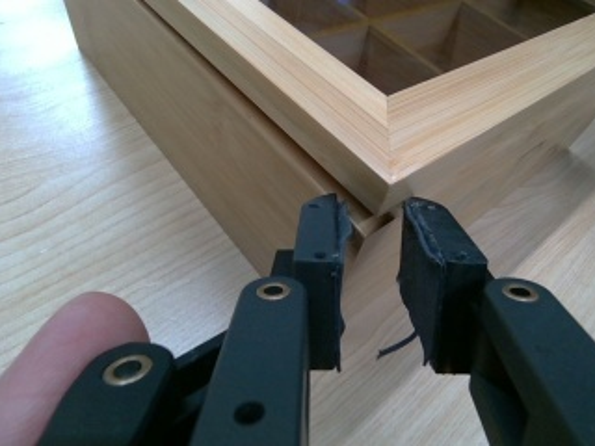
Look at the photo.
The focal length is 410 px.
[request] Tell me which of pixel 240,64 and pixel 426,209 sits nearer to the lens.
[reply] pixel 426,209
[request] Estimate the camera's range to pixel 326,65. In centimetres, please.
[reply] 11.8
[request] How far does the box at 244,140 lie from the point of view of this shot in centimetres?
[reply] 13.7
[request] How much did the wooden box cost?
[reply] I can't tell the wooden box's price from this photo.
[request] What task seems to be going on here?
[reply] Opening or closing a box lid
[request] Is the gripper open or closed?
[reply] The gripper is open, with a gap between its two fingers.
